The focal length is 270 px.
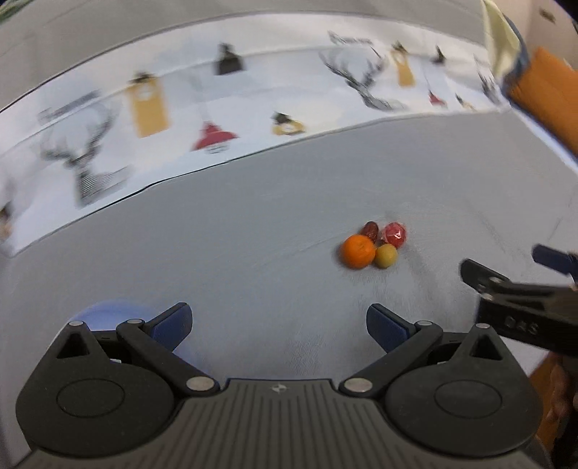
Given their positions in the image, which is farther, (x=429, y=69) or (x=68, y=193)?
(x=429, y=69)

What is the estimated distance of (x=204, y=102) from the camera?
0.44m

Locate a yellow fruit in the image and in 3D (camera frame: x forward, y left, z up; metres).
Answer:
(385, 255), at (0.277, -0.114, -0.016)

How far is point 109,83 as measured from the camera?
1.150ft

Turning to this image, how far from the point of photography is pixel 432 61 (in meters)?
0.55

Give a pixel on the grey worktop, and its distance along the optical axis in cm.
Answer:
[253, 224], 33.0 cm

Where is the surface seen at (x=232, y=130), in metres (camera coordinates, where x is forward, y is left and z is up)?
(0.450, 0.089, 0.200)

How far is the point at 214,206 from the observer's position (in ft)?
1.15

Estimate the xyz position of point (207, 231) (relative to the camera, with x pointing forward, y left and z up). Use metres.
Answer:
(0.325, 0.092, 0.011)

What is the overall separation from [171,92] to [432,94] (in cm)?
66.6

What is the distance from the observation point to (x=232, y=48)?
40.2 cm

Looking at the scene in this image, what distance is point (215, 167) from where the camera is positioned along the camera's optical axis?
40.3 centimetres

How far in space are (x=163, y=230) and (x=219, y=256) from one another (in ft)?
0.30

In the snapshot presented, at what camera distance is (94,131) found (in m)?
0.38

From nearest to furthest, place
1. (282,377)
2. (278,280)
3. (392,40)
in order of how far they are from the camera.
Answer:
(282,377)
(278,280)
(392,40)

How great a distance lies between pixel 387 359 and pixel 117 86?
54.0cm

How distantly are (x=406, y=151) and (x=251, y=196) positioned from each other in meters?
0.29

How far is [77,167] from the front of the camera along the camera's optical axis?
0.38 m

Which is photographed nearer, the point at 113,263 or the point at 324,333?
the point at 324,333
